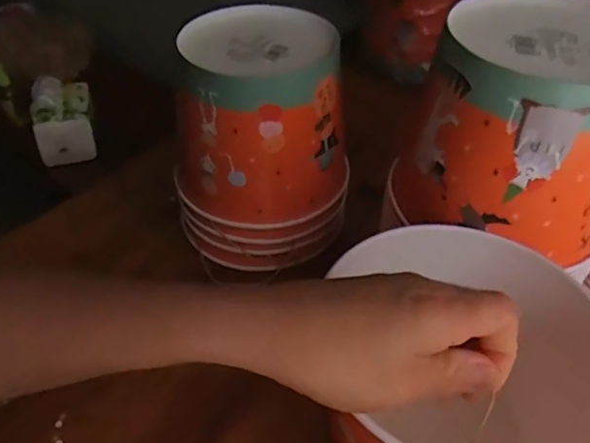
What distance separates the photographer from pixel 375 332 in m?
0.23

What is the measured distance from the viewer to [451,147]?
34.6cm

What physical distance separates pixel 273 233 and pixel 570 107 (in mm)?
256

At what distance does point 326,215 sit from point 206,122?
142 millimetres

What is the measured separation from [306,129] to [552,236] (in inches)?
7.70

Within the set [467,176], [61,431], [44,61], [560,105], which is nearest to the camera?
[560,105]

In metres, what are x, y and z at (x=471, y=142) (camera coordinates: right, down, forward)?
(0.108, -0.048, 0.334)

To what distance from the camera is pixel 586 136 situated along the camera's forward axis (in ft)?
1.01

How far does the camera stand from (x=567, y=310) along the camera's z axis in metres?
0.35

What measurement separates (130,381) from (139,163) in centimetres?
26.2

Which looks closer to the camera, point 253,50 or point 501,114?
point 501,114

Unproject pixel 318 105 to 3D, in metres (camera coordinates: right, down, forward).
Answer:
(0.019, -0.091, 0.428)

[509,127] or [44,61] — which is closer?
[509,127]

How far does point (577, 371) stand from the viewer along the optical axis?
350mm

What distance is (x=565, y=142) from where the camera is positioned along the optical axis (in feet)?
1.02

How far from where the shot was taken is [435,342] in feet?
0.76

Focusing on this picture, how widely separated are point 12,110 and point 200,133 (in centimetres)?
75.0

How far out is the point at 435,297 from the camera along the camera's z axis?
240mm

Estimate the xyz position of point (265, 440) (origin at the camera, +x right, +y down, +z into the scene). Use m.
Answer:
(-0.021, 0.156, 0.383)

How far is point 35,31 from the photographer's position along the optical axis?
1.06 metres

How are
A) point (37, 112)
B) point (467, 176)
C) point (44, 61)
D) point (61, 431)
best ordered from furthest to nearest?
point (44, 61)
point (37, 112)
point (61, 431)
point (467, 176)

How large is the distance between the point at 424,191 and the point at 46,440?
323 millimetres

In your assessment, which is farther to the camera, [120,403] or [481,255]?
[120,403]
